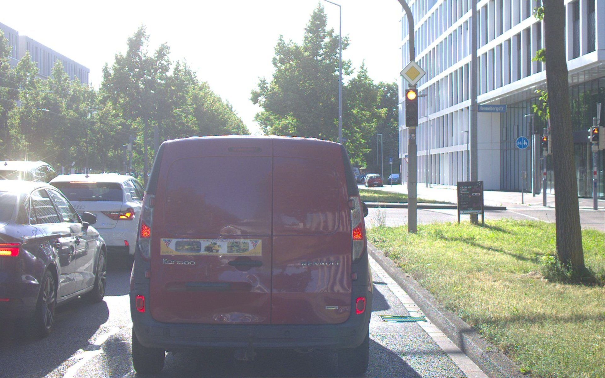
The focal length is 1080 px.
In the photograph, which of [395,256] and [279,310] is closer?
[279,310]

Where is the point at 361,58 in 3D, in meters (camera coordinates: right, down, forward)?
(3.92, -8.09, 69.41)

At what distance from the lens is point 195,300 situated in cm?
757

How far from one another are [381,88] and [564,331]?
57.4m

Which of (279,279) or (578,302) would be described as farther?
(578,302)

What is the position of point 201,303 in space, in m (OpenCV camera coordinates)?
(-0.69, 0.82, 7.57)

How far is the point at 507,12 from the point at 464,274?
6119 cm

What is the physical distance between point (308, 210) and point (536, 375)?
77.4 inches

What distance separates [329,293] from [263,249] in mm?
548

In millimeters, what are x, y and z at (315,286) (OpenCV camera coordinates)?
(107, 697, 7500)

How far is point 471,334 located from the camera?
966cm

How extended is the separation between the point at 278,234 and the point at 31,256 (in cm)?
281

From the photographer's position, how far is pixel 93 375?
7.99 metres

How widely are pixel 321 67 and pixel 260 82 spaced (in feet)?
16.0

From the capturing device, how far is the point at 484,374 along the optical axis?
27.6ft

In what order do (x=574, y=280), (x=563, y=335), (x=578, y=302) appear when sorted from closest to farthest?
(x=563, y=335) < (x=578, y=302) < (x=574, y=280)

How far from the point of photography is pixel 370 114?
68.9m

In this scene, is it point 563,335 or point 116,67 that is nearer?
point 563,335

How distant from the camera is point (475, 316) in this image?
34.5 feet

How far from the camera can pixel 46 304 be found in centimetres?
943

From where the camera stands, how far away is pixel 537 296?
1198 centimetres

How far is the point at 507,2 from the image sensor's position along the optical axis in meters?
72.9

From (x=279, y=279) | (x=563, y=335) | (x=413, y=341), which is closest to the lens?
(x=279, y=279)
